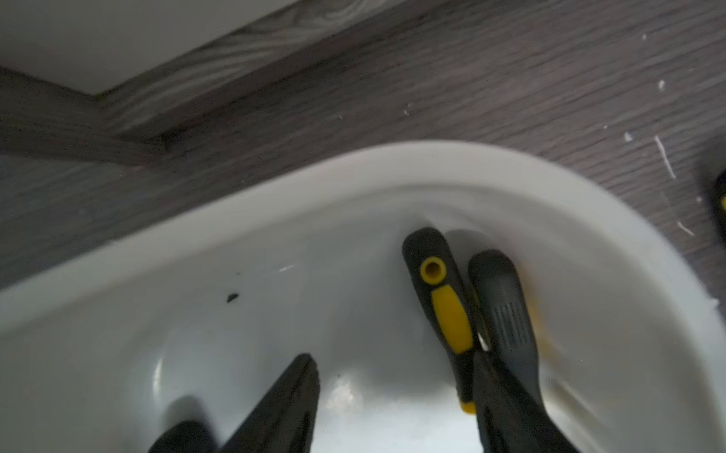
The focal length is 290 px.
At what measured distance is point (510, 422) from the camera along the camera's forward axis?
0.224 ft

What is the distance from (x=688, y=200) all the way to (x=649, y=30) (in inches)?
2.23

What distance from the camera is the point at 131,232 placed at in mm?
111

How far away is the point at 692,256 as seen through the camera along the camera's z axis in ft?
0.304

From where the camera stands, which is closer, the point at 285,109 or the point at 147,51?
the point at 147,51

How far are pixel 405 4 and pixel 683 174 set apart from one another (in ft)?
0.358

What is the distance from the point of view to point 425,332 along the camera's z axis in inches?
3.89

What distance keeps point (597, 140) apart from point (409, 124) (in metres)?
0.065

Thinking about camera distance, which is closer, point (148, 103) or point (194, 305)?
point (148, 103)

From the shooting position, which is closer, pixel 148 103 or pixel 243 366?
pixel 148 103

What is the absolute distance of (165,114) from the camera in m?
0.086

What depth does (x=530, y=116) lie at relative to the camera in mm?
92

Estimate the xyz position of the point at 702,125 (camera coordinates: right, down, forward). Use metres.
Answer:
(0.118, -0.033, 0.087)

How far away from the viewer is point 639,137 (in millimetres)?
89

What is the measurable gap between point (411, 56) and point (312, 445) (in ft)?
0.426

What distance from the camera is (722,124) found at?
8.6 cm

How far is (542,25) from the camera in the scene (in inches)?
3.46

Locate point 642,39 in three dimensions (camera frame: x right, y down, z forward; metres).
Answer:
(0.095, -0.060, 0.085)

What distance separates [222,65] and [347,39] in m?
0.036

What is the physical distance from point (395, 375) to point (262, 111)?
0.096m

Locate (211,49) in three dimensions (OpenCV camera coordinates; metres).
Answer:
(-0.040, -0.045, 0.079)
